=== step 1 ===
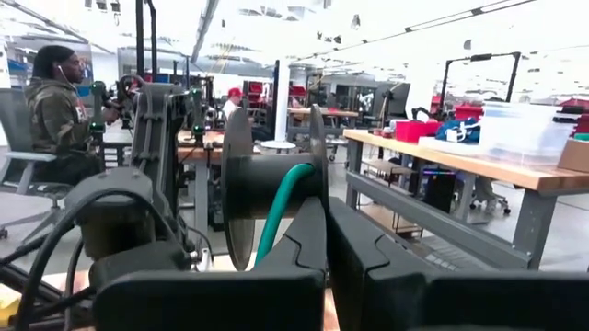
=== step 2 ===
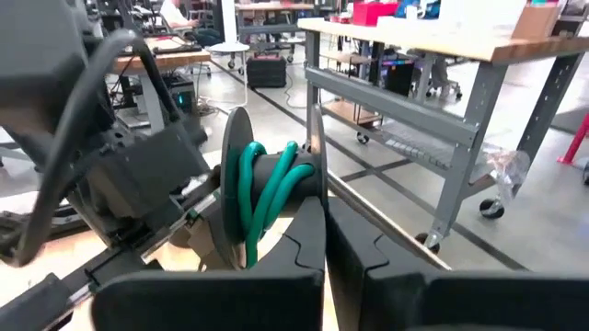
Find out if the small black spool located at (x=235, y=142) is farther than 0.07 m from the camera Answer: yes
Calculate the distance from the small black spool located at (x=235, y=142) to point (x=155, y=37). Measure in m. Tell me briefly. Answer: Approximately 2.58 m.
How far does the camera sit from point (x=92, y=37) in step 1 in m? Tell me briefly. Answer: Somewhere near 4.63 m.
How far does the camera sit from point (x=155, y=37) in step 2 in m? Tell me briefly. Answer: Roughly 2.28 m.
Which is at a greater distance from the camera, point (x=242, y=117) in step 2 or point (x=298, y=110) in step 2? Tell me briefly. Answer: Point (x=298, y=110) in step 2, I'd say.
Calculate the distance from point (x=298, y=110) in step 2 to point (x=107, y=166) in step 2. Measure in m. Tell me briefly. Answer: Straight line: 3.09 m.
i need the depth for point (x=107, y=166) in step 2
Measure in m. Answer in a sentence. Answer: It's roughly 0.16 m from the lens.
